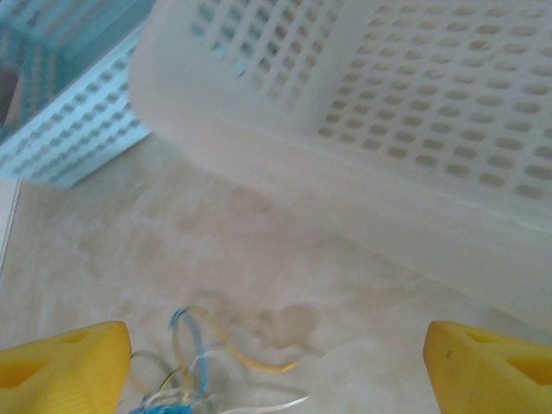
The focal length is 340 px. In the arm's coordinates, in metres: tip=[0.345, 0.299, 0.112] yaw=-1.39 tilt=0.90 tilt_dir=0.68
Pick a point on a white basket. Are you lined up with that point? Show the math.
White basket: at (393, 121)
Where the gripper would land if lowered vertically: (377, 328)
Gap right in the image: about 0.022 m
Gap up in the image: about 0.111 m
Image right, in the arm's axes = (cos(yaw), sin(yaw)) = (cos(-1.39), sin(-1.39)) = (0.180, -0.984)
Image up, in the arm's axes = (-sin(yaw), cos(yaw)) = (0.984, 0.180)
Move = gap right * image right + gap up * image up = 0.022 * (0.180, -0.984) + 0.111 * (0.984, 0.180) = (0.113, -0.002) m
Target = tip + move = (0.345, 0.299) + (0.113, -0.002) = (0.458, 0.297) m
Distance to move = sqrt(0.113^2 + (-0.002)^2) = 0.113 m
Lined up (within 0.02 m)? 0.113 >= 0.02, so no
